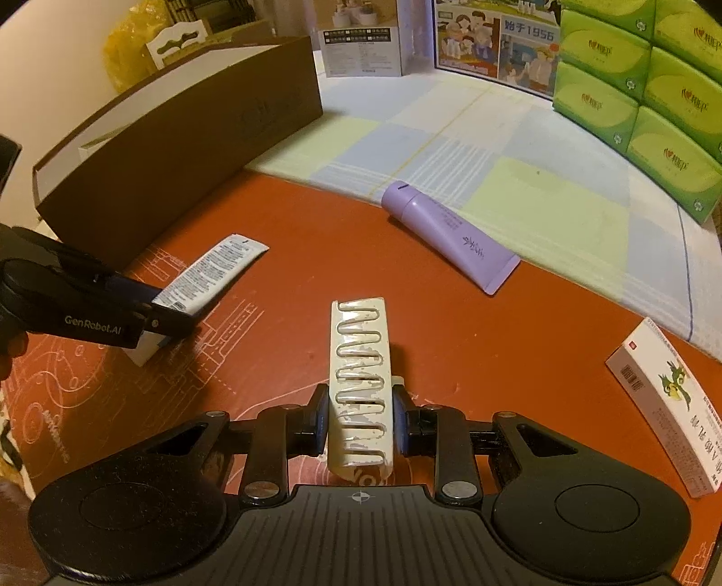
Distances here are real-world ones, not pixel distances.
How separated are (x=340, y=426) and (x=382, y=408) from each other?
0.017 m

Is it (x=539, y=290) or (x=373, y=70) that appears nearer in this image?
(x=539, y=290)

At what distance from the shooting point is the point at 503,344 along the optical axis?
19.6 centimetres

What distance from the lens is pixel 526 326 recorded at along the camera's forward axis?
0.656 ft

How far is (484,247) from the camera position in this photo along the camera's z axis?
0.226 m

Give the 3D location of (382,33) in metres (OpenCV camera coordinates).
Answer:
(0.034, -0.427, 0.388)

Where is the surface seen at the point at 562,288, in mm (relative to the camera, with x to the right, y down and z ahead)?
(145, -16, 211)

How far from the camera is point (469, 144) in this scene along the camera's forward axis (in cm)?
31.9

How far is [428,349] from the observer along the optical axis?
7.93 inches

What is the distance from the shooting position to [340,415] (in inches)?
4.76

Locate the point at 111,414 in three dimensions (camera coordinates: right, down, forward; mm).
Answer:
(-187, 78, 195)

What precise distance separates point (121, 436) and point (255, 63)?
0.362 m

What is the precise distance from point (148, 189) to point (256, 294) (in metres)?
0.164

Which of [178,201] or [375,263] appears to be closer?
[375,263]

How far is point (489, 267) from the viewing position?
0.222 meters

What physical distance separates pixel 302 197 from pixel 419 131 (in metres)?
0.162

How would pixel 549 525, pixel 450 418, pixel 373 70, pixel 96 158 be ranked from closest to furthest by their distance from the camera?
1. pixel 549 525
2. pixel 450 418
3. pixel 96 158
4. pixel 373 70

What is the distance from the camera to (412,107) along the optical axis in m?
0.379

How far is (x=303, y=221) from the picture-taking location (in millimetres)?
277

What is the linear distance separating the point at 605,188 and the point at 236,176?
0.400m

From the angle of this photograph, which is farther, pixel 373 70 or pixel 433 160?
pixel 373 70

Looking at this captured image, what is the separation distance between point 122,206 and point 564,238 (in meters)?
0.389

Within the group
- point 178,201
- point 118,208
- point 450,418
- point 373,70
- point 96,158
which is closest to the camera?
point 450,418
